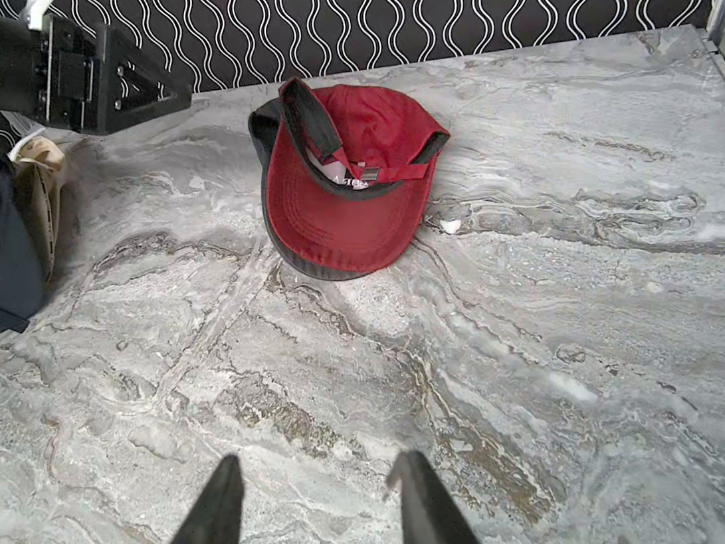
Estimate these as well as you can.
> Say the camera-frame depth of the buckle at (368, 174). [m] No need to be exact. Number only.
0.50
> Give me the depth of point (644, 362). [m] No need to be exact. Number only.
0.37
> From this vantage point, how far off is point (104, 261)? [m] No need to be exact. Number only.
0.56
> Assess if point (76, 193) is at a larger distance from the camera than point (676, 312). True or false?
True.
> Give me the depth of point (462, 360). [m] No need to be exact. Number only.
0.40
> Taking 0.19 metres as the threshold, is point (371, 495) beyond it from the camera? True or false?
True.
